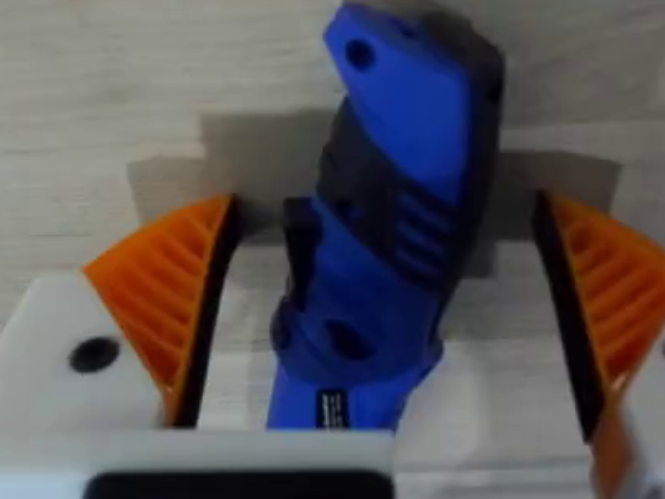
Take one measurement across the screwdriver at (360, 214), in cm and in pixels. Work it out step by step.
Real span: about 5.8 cm
Opposite edges: (291, 198), (474, 241)
Span in pixels = sqrt((474 - 291)^2 + (241 - 198)^2) = 188 px
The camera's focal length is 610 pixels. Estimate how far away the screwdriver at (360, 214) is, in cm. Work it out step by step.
Distance from the camera = focal length * real span / span in pixels = 610 * 5.8 / 188 = 18.8 cm
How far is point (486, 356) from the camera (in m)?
0.234
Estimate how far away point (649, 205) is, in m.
0.200
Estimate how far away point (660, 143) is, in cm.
18.9
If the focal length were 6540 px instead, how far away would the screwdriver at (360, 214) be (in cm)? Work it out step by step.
Distance from the camera = focal length * real span / span in pixels = 6540 * 5.8 / 188 = 201.8 cm
